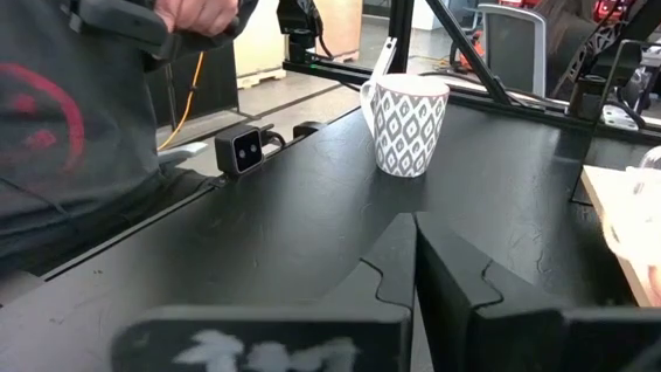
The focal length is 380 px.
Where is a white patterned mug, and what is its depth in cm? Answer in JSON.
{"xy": [403, 98], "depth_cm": 40.4}
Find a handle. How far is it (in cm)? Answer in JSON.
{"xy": [369, 85], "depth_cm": 46.7}
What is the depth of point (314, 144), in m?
0.523
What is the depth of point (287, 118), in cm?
318.0
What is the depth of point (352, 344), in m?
0.035
